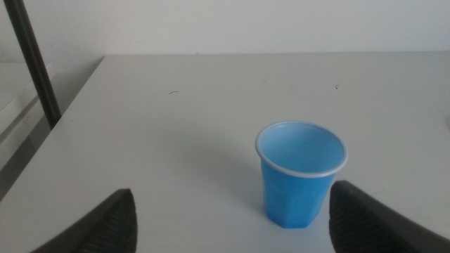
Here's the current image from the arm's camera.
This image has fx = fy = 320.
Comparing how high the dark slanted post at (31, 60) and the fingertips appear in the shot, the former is higher.
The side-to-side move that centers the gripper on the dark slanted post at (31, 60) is 24.6 centimetres left.
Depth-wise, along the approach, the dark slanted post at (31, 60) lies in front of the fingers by 30.5 centimetres.
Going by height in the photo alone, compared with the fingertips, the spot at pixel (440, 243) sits lower.
